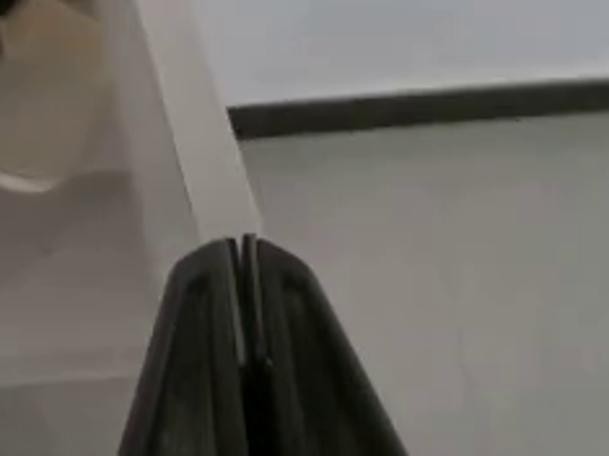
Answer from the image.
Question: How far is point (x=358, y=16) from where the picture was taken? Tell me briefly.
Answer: 100.7 centimetres.

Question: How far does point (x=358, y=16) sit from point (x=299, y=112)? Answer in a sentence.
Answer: They're about 18.3 centimetres apart.

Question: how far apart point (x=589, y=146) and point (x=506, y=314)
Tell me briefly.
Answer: Somewhere around 24.6 centimetres.

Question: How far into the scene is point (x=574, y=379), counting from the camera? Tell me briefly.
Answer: About 105.9 centimetres from the camera.

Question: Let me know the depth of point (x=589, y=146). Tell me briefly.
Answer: Looks like 115.0 centimetres.

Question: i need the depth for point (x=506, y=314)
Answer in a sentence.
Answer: The camera is 108.0 centimetres from point (x=506, y=314).

